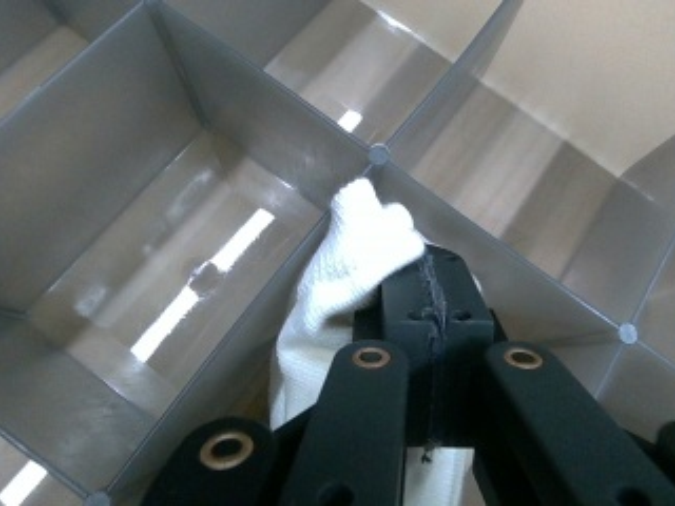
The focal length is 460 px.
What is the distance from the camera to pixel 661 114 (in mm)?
121

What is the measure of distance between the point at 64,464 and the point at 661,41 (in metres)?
0.15

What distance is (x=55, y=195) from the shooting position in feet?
0.37

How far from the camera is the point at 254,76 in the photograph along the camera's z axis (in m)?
0.10

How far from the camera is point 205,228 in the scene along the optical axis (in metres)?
0.14

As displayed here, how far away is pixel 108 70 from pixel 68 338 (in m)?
0.07

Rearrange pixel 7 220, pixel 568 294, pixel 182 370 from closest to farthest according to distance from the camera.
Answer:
pixel 568 294, pixel 7 220, pixel 182 370

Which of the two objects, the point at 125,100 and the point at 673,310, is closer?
the point at 125,100

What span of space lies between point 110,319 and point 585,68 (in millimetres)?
152

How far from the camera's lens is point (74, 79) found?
0.320ft

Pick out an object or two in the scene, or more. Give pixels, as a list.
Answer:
- white cloth [353,262]

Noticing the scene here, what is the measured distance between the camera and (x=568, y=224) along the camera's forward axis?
0.462ft

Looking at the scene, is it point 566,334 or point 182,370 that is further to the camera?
point 182,370

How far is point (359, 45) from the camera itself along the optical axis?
0.509 ft

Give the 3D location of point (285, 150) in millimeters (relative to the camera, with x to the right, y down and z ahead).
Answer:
(-13, -26, 120)

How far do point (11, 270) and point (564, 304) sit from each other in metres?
0.13

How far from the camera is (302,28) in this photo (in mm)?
155

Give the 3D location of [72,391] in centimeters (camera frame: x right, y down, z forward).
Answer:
(-5.9, 3.1, 10.7)
